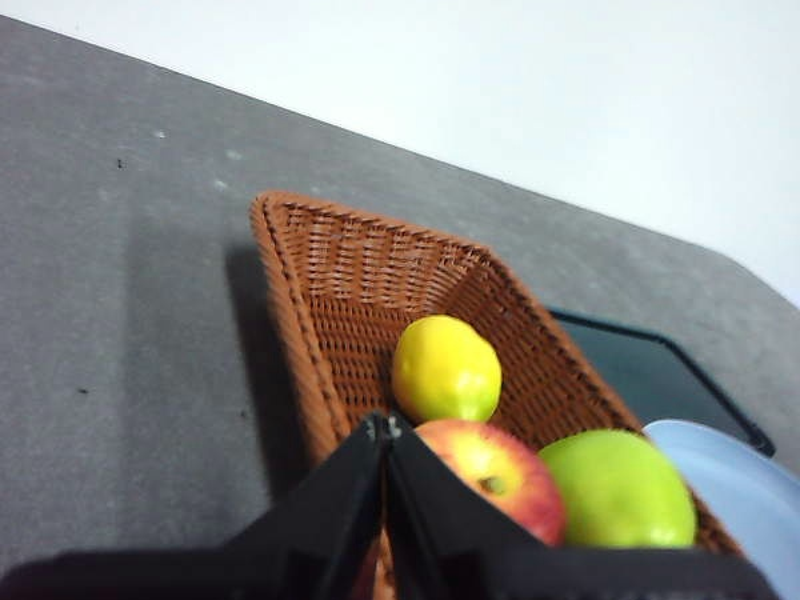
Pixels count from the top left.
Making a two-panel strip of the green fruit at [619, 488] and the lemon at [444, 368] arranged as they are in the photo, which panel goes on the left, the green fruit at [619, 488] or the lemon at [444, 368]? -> The lemon.
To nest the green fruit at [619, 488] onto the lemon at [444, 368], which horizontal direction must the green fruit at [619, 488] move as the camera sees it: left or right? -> Left.
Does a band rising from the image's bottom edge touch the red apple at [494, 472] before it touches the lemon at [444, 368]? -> Yes.
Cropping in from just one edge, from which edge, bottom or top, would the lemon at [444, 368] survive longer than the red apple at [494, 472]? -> Bottom.
